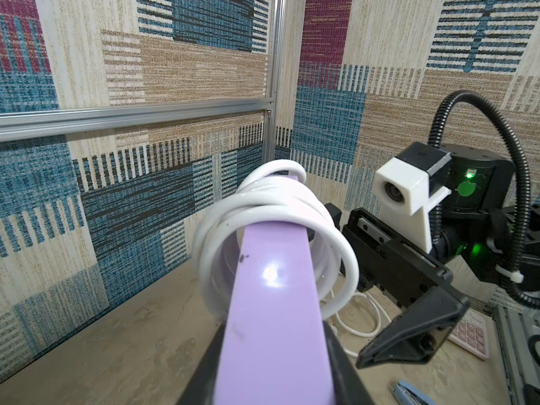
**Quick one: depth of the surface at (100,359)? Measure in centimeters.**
Close to 45.4 centimeters.

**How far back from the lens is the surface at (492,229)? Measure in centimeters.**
21.5 centimeters from the camera.

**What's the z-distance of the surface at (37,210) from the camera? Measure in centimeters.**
Its depth is about 39.7 centimeters.

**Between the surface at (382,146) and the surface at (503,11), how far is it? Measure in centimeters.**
Straight line: 32.1 centimeters.

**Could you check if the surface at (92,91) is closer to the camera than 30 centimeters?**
Nope.

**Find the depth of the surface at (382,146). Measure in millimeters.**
It's roughly 656 millimeters from the lens.

